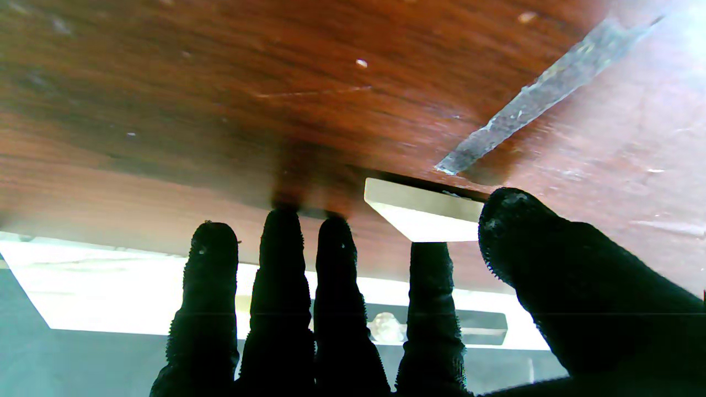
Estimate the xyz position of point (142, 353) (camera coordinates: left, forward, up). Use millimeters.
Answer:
(237, 342, -176)

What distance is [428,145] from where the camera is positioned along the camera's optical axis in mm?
80

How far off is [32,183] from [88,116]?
11.0cm

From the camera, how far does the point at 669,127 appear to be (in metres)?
0.064

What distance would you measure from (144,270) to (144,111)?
1.197ft

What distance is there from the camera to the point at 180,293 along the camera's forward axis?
367 mm

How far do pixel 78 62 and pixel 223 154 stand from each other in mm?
41

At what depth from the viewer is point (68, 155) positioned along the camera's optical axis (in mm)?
110

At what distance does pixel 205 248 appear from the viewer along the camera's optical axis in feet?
0.364

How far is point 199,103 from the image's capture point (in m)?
0.072

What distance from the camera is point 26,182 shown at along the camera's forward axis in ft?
0.485

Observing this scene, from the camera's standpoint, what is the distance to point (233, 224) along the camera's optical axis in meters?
0.190

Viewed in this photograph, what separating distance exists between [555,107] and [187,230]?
0.230m

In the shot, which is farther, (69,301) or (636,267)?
(69,301)

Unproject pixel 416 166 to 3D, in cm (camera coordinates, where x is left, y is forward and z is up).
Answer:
(-2.0, 9.2, 1.0)

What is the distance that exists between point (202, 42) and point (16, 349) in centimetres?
46.1

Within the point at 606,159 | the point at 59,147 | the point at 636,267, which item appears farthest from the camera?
the point at 59,147

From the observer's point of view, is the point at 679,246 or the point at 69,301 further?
the point at 69,301

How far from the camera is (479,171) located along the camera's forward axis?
0.091 metres

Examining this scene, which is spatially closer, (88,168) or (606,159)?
(606,159)

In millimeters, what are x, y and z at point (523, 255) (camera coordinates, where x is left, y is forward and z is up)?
(-37, 63, -12)

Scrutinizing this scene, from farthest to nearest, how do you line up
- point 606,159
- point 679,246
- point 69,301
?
point 69,301
point 679,246
point 606,159

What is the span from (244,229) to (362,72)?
16.2 centimetres
